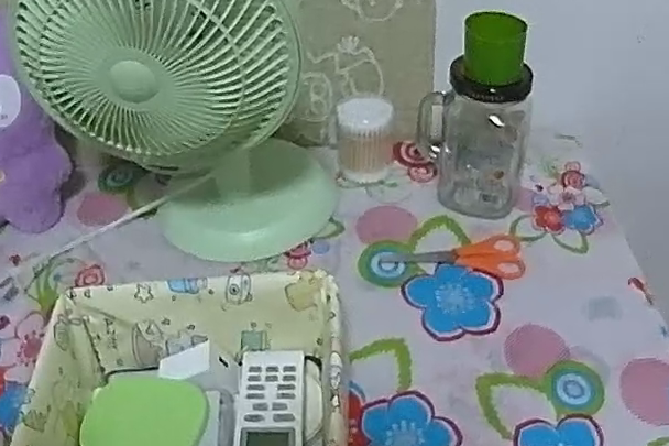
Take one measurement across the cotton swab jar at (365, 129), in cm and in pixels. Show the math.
Actual size ≈ 8.7 cm
Opposite edges: (365, 95), (365, 182)
Size in pixels = 182 − 95 = 87 px
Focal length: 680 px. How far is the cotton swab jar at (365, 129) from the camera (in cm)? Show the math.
Distance = focal length × actual size / size in pixels = 680 × 8.7 / 87 = 68.0 cm
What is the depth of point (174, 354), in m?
0.482
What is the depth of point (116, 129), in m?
0.475
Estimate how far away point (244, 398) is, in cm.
45.1
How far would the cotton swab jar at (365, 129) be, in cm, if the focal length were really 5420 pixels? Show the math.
Distance = focal length × actual size / size in pixels = 5420 × 8.7 / 87 = 542.0 cm
